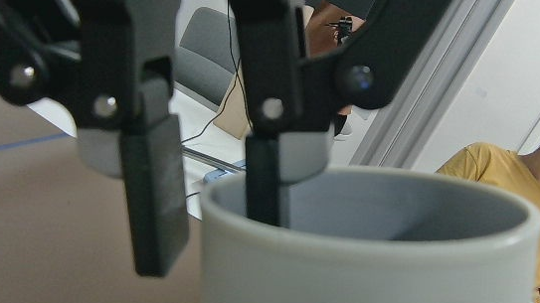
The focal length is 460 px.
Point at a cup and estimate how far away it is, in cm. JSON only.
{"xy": [397, 266], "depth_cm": 8.6}
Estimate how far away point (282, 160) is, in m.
0.101
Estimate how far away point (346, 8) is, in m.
1.112
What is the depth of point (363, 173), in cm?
16.0
